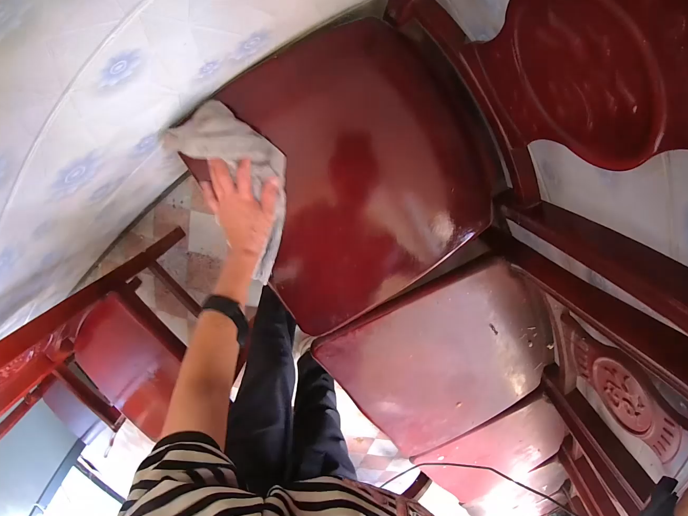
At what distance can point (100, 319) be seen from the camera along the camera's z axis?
0.66 meters

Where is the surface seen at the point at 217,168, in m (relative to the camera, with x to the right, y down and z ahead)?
(-0.179, -0.126, 0.422)

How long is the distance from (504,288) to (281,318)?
0.45 m

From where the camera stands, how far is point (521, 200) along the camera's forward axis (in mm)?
397

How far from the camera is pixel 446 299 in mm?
521

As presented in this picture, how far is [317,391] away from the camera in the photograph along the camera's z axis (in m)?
0.79

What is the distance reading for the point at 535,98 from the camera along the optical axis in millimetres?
250

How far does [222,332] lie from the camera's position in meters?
0.34

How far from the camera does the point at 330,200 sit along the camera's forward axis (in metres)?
1.04

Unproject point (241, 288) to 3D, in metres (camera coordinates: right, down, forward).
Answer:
(-0.126, 0.038, 0.384)

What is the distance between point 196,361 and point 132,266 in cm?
50.9

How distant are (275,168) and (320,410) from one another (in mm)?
564

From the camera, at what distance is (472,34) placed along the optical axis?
0.39 metres

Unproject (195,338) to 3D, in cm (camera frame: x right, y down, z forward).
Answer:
(-16.3, 9.0, 32.3)

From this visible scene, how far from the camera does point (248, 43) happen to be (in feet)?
1.10

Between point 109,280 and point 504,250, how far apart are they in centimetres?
80.0

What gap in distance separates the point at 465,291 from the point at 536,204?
0.19 m
